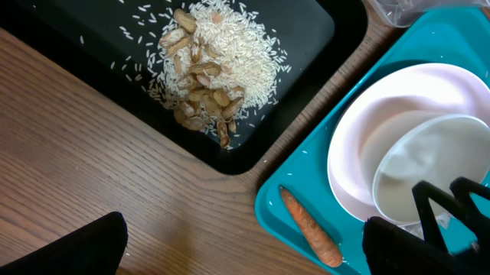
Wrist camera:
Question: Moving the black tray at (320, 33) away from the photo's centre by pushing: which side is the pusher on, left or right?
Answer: left

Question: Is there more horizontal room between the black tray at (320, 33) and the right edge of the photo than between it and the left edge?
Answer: no

